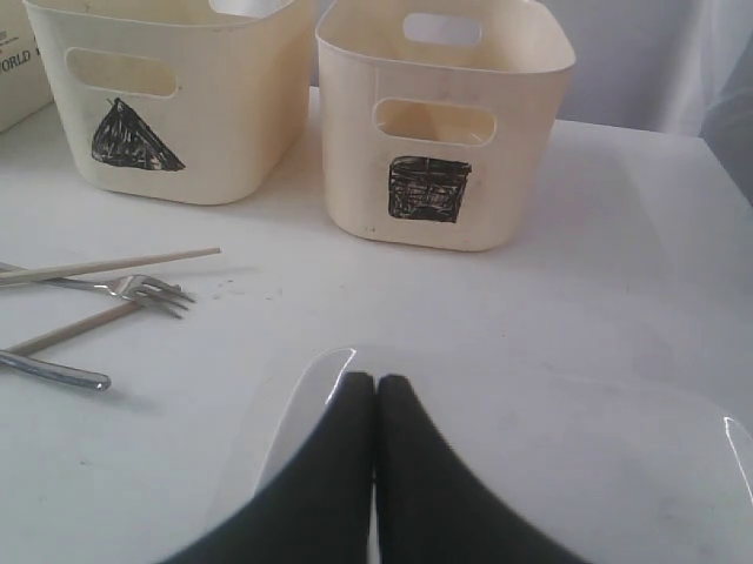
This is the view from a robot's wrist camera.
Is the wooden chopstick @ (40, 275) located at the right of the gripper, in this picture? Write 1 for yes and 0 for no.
0

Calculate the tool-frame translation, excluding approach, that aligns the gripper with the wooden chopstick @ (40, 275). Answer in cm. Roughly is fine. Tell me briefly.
You'd move 23 cm left and 8 cm down.

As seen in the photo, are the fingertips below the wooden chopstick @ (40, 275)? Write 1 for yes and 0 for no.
1.

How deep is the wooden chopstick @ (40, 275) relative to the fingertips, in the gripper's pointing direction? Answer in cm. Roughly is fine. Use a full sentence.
Ignoring sideways offset, the wooden chopstick @ (40, 275) is ahead of the fingertips along the gripper's pointing direction by 27 cm.

